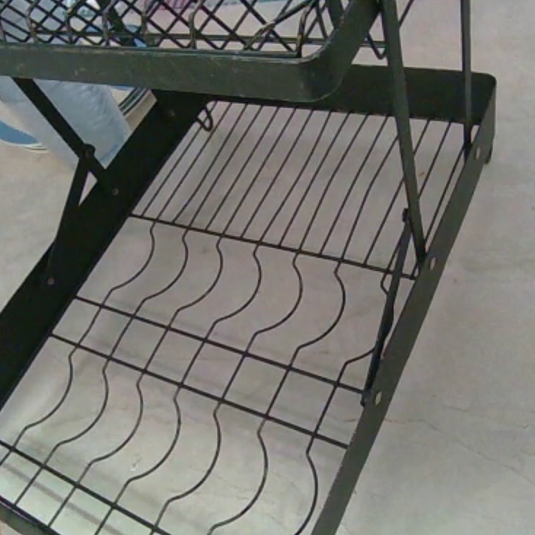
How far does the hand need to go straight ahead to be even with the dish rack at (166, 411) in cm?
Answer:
About 27.6 centimetres
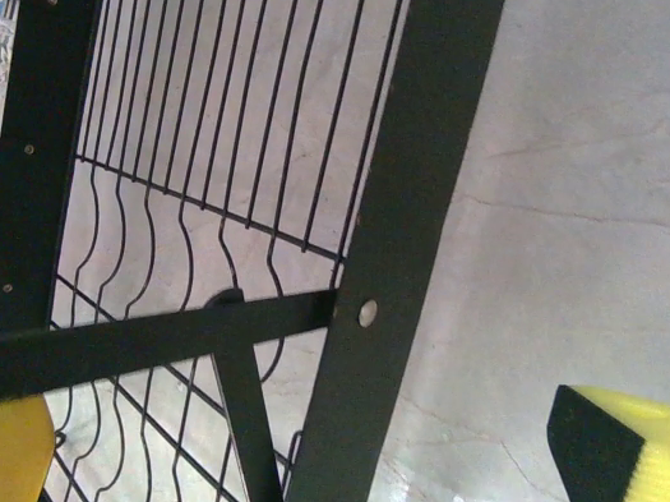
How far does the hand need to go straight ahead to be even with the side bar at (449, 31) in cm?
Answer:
About 7.6 centimetres
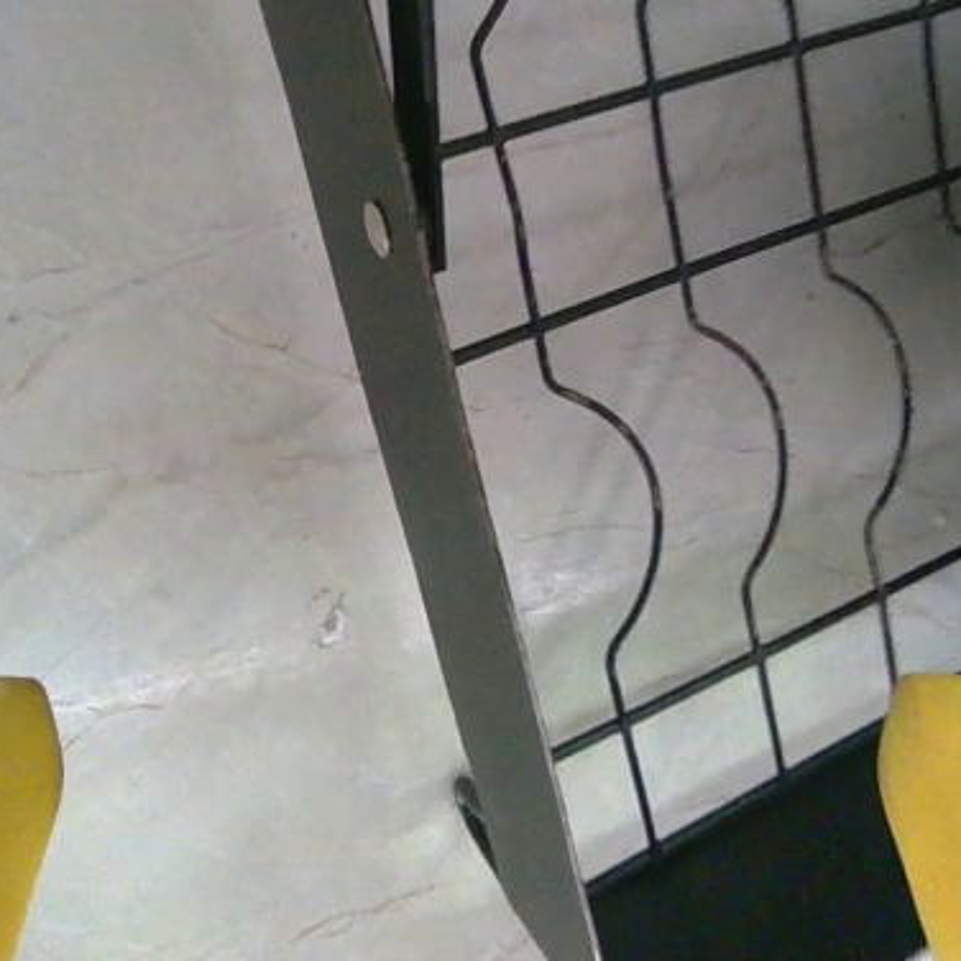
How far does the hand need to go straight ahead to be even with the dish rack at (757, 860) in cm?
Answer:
About 7.5 centimetres
